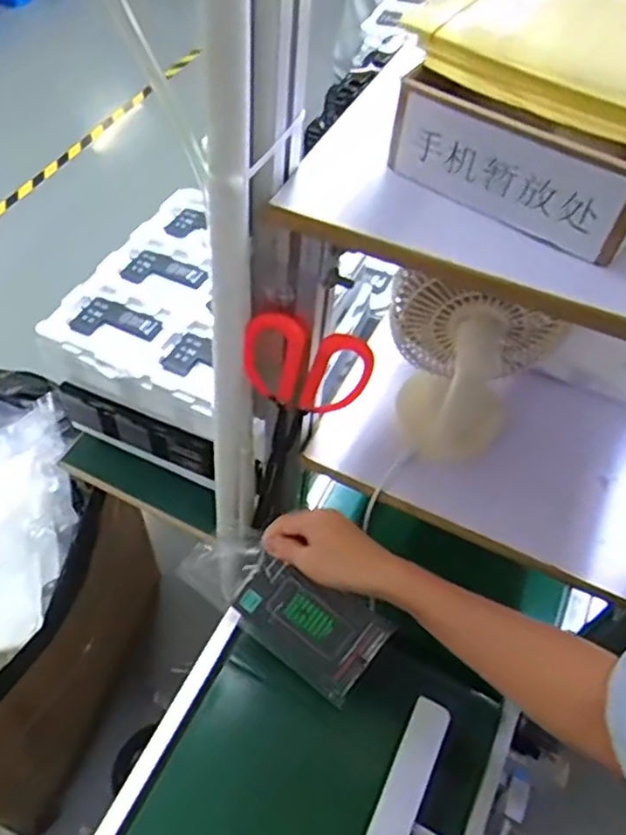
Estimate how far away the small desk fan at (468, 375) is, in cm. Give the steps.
Endpoints: (437, 277), (437, 460)
Physical size ≈ 16.4 cm
Size in pixels = 460 - 277 = 183 px
Focal length ≈ 680 px
Distance = focal length × physical size / size in pixels = 680 × 16.4 / 183 = 60.9 cm
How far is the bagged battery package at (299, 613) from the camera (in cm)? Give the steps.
Endpoints: (197, 545), (359, 678)
Physical size ≈ 20.0 cm
Size in pixels = √((359 - 197)² + (678 - 545)²) = 210 px
Distance = focal length × physical size / size in pixels = 680 × 20.0 / 210 = 64.8 cm
